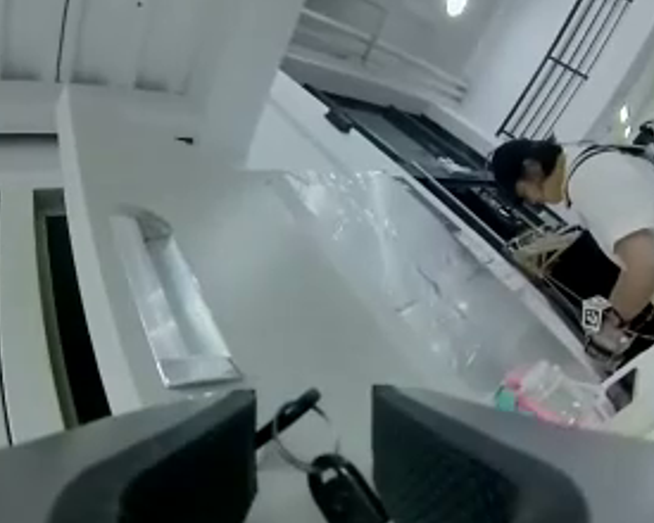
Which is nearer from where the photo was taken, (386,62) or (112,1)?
(112,1)

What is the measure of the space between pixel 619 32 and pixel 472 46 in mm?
2464

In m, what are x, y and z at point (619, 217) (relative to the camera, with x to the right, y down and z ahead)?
(0.734, -0.092, 0.760)

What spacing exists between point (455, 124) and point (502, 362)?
5.73 m

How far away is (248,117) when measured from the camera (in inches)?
52.39

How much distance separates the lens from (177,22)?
1.10 metres

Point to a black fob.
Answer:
(346, 495)

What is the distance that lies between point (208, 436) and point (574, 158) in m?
1.14

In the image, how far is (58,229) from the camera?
0.930 feet

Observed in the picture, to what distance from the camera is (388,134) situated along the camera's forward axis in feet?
13.58

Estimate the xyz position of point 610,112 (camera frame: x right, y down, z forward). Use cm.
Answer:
(465.5, -229.6, 470.3)

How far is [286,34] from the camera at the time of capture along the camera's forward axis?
113.7cm

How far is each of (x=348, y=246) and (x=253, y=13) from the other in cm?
96.6

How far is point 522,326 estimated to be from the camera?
62.6cm

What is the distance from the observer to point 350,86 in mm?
4362

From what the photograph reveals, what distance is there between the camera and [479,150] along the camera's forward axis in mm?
5280

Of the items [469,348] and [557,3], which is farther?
[557,3]

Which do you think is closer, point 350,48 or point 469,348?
point 469,348
